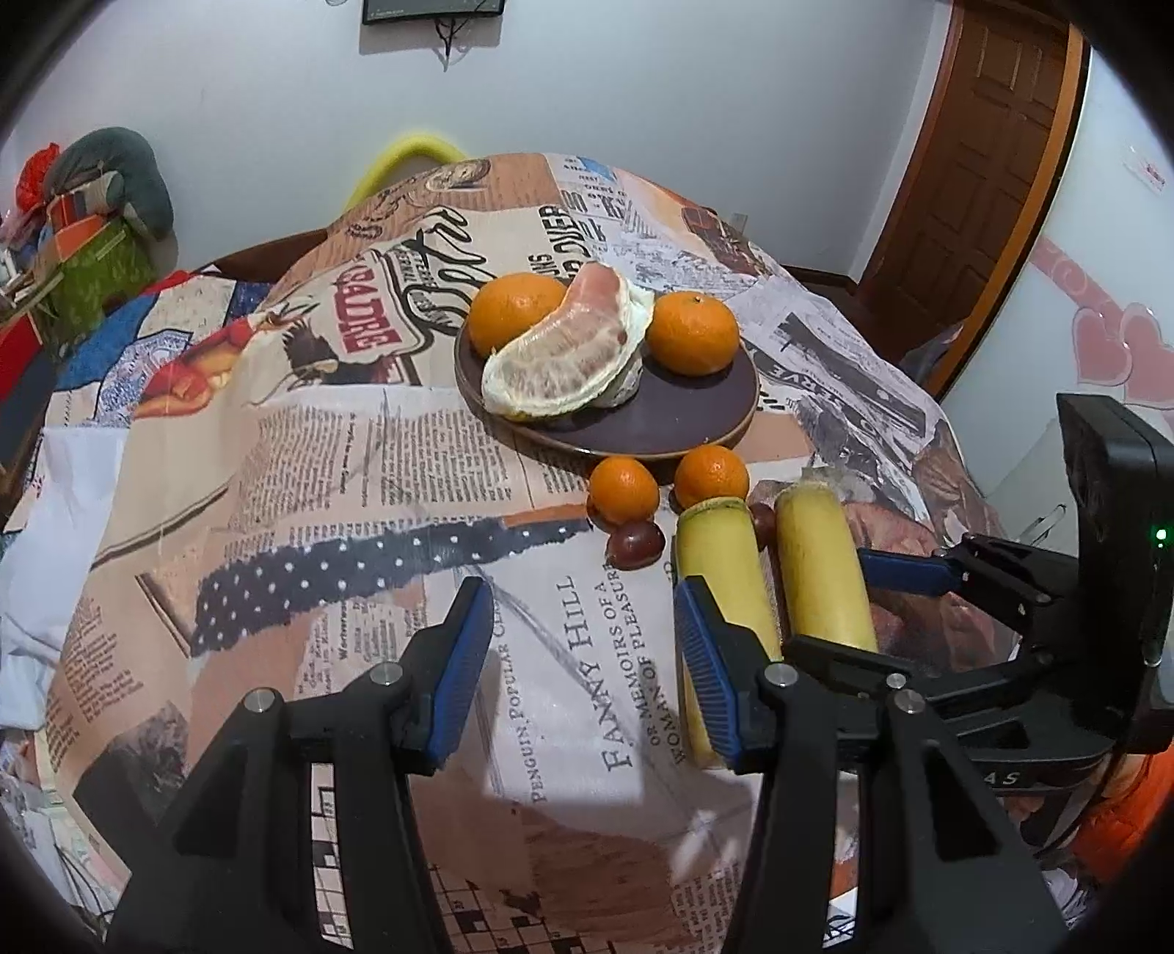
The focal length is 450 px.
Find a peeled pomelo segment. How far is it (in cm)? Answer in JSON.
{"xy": [564, 362], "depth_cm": 22.5}
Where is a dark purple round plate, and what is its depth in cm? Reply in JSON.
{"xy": [674, 412], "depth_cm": 26.5}
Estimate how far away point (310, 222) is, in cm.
108.3
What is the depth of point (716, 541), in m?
0.17
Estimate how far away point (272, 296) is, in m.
0.43
